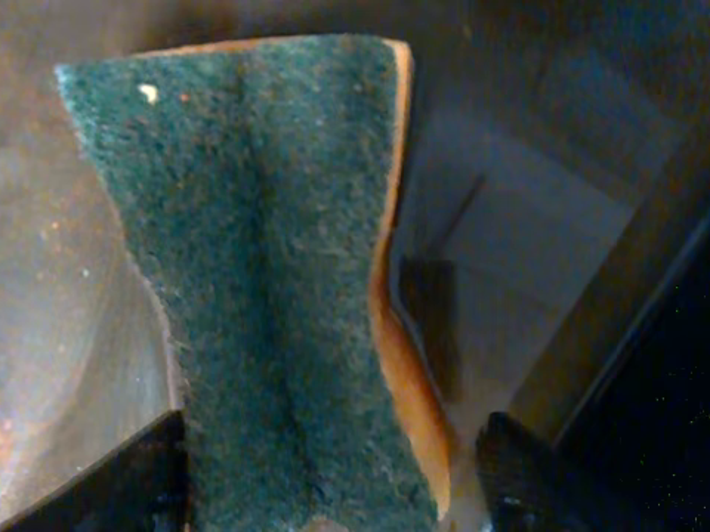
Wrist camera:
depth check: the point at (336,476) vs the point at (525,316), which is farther That would be the point at (525,316).
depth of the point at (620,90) 100 millimeters, roughly.
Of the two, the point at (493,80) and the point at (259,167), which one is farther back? That would be the point at (493,80).
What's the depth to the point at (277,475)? Looks like 82 millimeters.
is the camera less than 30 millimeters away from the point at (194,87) no
